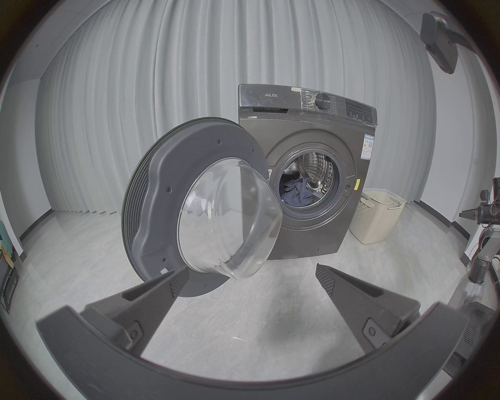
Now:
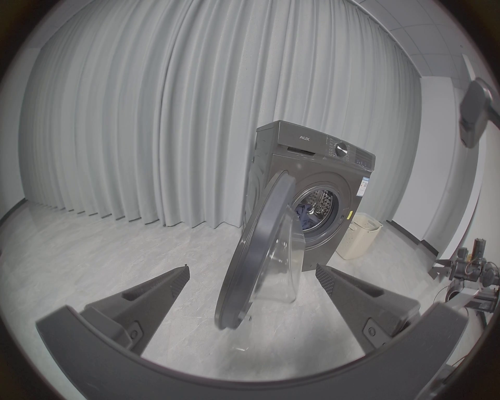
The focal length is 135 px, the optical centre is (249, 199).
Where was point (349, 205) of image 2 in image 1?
[353, 172]
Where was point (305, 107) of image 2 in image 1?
[294, 78]
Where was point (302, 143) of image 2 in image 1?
[269, 101]
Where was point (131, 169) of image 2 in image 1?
hidden
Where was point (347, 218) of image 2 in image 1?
[354, 188]
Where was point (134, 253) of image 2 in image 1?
hidden
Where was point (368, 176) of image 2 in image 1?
[371, 133]
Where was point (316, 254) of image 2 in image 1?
[322, 235]
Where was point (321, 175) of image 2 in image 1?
[304, 135]
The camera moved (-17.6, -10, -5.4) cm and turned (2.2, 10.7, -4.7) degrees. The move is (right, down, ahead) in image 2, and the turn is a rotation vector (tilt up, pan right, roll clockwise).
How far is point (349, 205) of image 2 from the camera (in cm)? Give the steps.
In image 1: (353, 172)
Lens distortion: too large to triangulate
Estimated depth ≈ 64.0 cm
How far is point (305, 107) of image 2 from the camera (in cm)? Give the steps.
In image 1: (294, 78)
Lens distortion: too large to triangulate
Estimated depth ≈ 83.3 cm
